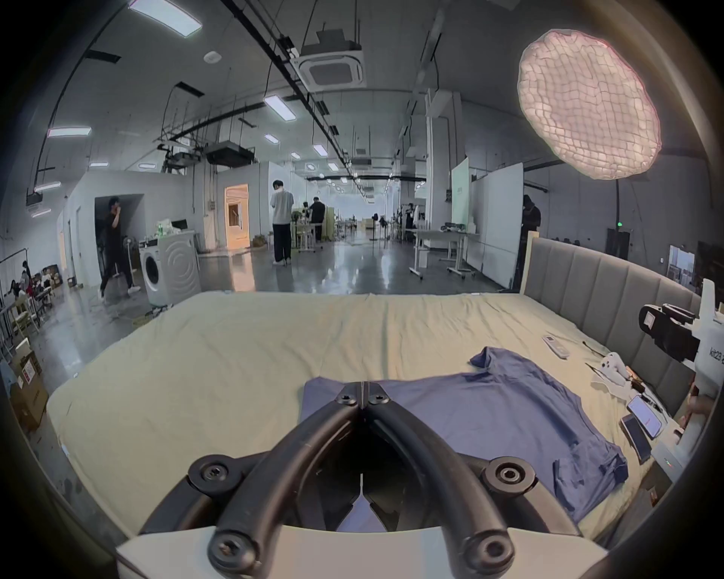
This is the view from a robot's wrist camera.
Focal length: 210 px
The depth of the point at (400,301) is 3.3 feet.
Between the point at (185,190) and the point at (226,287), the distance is 18.0 feet.
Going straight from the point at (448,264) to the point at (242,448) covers 15.1 feet.
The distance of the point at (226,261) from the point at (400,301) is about 17.0 feet.
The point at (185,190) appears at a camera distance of 16.6 feet.
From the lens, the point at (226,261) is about 15.3 feet away.
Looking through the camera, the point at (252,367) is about 1.7 feet away.
